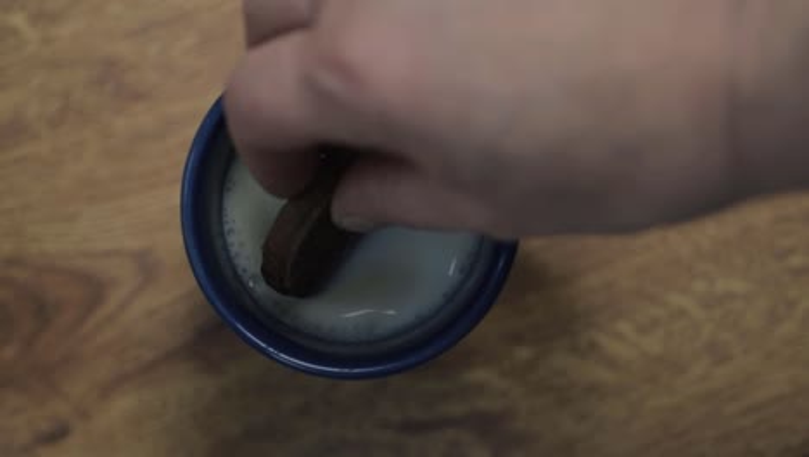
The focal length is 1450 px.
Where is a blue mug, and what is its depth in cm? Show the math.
Position in the image: (275, 336)
Opposite edges: (182, 218), (452, 347)
Size in the image = √((452 − 182)² + (347 − 218)²) = 299 px
Physical size ≈ 8.0 cm
Depth = focal length × physical size / size in the image = 1450 × 8.0 / 299 = 38.8 cm
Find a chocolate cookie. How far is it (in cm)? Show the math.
Position in the image: (308, 234)
Opposite edges: (287, 295), (339, 151)
Size in the image = √((339 − 287)² + (295 − 151)²) = 153 px
Physical size ≈ 4.0 cm
Depth = focal length × physical size / size in the image = 1450 × 4.0 / 153 = 37.9 cm
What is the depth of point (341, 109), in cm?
30.1
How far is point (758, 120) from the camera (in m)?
0.286
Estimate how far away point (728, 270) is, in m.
0.419
